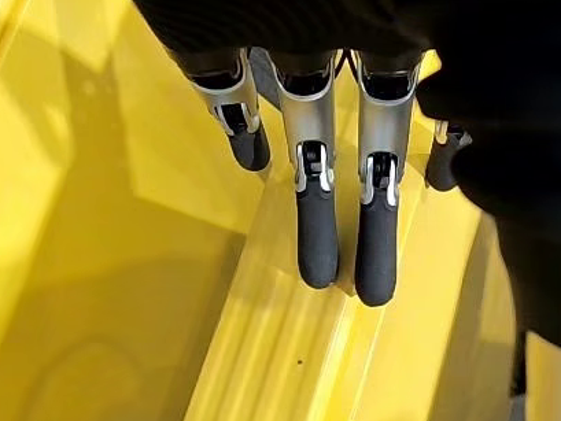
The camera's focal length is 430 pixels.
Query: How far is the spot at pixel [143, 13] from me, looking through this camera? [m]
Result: Its depth is about 0.095 metres.
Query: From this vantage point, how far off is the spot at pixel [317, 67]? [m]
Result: 0.115 metres or so.
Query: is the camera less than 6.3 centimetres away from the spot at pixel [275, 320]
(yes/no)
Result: no
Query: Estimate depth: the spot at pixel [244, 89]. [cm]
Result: The depth is 13.9 centimetres.
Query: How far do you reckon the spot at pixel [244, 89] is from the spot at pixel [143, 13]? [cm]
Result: Around 4.6 centimetres.
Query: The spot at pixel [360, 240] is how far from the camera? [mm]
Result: Close to 130 millimetres.
